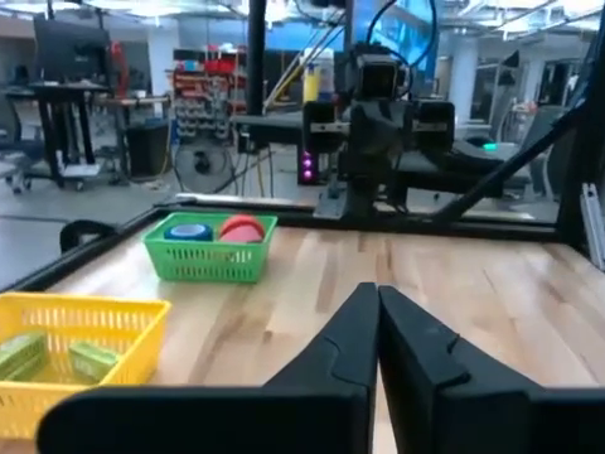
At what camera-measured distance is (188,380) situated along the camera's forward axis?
341 millimetres

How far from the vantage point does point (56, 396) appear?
0.27 meters

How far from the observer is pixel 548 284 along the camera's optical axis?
1.637 feet

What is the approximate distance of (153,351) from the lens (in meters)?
0.34

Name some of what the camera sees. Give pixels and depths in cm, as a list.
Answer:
- blue tape roll (190,232): 53.5 cm
- green bin (212,262): 50.5 cm
- red tape roll (242,227): 57.3 cm

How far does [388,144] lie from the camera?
441 millimetres

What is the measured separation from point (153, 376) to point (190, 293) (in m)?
0.15

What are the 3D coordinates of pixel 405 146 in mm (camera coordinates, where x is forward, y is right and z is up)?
(501, 129, 100)

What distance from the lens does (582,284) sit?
49.8cm

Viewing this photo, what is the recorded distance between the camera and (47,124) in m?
4.20

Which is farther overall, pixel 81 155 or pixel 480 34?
pixel 81 155

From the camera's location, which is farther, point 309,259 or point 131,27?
point 131,27

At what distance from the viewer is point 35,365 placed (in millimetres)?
354

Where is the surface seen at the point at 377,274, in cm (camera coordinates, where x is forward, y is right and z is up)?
(53.1, 10.0, -6.2)

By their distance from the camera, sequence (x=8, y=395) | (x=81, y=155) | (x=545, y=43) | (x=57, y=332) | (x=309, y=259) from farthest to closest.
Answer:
1. (x=81, y=155)
2. (x=545, y=43)
3. (x=309, y=259)
4. (x=57, y=332)
5. (x=8, y=395)

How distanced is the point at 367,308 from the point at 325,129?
417mm

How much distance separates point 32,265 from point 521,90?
3666mm

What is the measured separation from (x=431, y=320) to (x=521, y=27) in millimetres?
3507
